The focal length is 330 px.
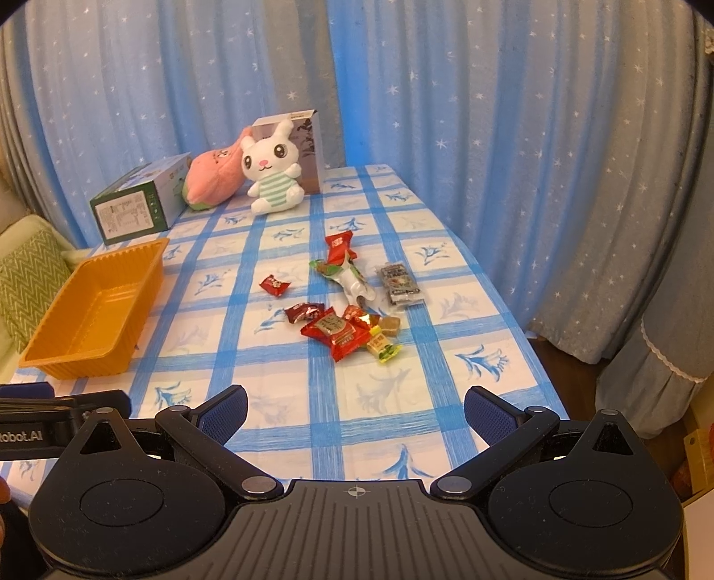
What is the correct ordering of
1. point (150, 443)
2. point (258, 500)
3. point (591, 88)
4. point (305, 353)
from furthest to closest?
point (591, 88) → point (305, 353) → point (150, 443) → point (258, 500)

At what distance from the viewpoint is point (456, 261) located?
0.495 meters

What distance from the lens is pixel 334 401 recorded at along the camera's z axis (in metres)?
0.328

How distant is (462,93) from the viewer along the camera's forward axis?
706 mm

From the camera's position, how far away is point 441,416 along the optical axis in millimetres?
303

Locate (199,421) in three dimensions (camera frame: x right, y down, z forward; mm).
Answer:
(-47, 34, 88)

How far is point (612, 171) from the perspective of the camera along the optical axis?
76.6 cm

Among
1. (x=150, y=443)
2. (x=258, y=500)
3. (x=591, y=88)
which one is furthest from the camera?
(x=591, y=88)

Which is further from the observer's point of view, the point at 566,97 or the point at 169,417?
the point at 566,97

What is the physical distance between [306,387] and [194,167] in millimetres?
642

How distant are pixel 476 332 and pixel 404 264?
16.6 cm

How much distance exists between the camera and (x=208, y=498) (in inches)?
1.96

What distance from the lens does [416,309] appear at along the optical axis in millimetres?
421

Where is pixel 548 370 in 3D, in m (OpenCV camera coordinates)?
(0.813, 0.257, 1.228)

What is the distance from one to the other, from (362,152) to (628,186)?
87.1 centimetres

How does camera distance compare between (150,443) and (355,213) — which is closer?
(150,443)

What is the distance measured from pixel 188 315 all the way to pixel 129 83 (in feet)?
3.032

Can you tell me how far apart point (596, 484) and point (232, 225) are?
27.69 inches

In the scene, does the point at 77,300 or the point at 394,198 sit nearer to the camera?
the point at 77,300

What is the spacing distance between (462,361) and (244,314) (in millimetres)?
287

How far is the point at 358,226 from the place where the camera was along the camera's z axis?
23.41 inches

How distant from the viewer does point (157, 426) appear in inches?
2.95

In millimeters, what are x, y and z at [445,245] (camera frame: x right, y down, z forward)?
(148, -105, 532)
